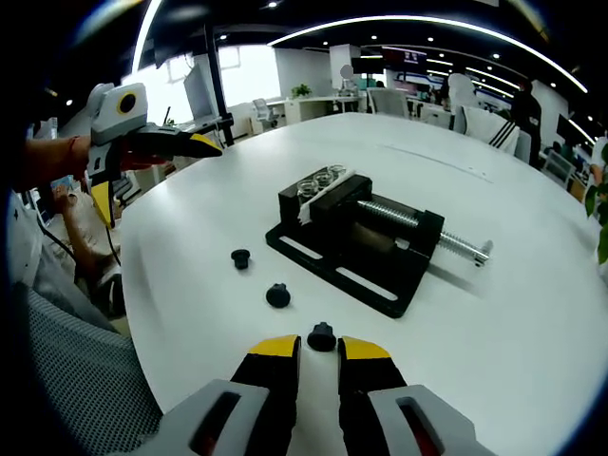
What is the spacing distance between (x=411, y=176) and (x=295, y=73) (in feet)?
18.076

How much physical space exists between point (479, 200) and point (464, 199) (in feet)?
0.118

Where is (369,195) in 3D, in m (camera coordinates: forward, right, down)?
(0.201, 0.058, -0.048)

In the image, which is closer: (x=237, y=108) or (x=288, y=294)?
(x=288, y=294)

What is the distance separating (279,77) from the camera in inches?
143.54

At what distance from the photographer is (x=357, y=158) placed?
1.204ft

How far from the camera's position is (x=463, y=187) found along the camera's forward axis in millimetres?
265

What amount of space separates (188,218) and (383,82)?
13.477 feet

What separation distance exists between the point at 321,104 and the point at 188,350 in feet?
13.735

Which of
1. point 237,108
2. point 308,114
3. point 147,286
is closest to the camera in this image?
point 147,286

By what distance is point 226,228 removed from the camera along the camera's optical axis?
232mm

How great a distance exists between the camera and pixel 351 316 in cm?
13.8

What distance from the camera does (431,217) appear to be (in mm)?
145

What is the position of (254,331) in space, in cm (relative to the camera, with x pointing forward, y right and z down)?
(13.5, -4.4, 6.7)

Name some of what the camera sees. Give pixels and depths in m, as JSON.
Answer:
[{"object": "vise", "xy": [360, 237], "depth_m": 0.161}]

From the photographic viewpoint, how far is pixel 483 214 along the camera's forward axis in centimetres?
21.0

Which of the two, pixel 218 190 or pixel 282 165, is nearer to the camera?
pixel 218 190

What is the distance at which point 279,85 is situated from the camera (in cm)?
380.1
